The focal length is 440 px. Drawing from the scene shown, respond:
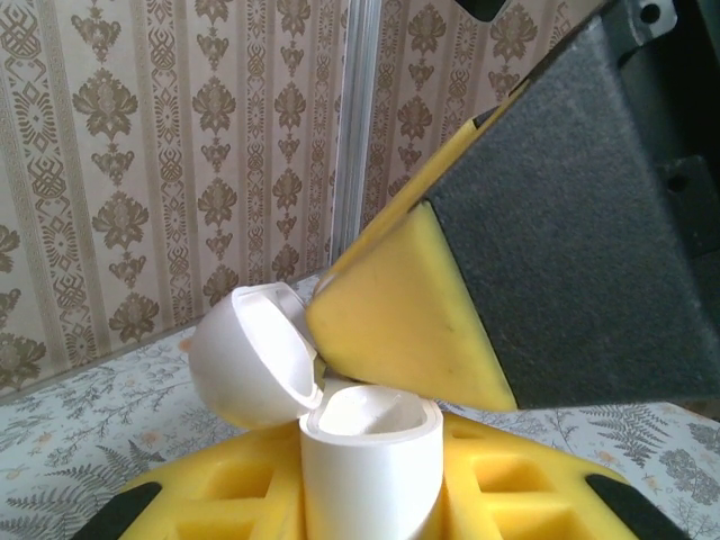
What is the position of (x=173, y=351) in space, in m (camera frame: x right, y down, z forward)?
(-0.247, 0.105, 0.568)

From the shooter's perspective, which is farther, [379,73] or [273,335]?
[379,73]

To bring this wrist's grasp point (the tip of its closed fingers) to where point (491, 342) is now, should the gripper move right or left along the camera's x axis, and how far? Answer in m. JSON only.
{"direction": "right", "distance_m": 0.017}

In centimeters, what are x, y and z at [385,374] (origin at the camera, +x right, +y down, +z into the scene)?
(0.4, 1.8, 7.9)

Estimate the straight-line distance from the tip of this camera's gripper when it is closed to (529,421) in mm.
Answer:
482

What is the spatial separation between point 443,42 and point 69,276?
2.031 ft

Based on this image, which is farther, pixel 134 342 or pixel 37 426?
pixel 134 342

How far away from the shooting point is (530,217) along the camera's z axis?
0.204 feet

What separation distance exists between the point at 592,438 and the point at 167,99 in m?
0.645

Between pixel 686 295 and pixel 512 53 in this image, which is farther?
pixel 512 53

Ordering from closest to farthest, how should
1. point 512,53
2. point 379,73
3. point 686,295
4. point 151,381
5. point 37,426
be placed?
1. point 686,295
2. point 37,426
3. point 151,381
4. point 512,53
5. point 379,73

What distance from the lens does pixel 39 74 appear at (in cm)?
42.8

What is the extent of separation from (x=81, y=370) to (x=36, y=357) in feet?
0.160

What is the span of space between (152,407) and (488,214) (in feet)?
1.651

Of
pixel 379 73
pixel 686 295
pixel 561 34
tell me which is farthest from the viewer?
pixel 379 73

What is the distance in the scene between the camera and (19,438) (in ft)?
1.374

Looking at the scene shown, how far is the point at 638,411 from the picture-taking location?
0.546 meters

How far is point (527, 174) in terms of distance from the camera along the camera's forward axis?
0.061m

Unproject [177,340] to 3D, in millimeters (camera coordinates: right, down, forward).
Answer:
(-252, 94, 589)

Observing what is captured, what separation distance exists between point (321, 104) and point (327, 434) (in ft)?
2.479

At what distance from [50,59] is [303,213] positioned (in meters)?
0.434

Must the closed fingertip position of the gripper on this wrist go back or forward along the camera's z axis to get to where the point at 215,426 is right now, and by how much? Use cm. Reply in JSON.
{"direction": "forward", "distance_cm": 36.3}

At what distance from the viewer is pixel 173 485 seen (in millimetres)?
63

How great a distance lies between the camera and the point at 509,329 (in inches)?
2.54

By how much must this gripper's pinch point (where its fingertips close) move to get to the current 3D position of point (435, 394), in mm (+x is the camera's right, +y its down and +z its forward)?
(10, -14, -20)

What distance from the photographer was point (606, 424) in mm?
519

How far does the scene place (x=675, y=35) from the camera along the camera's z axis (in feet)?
0.209
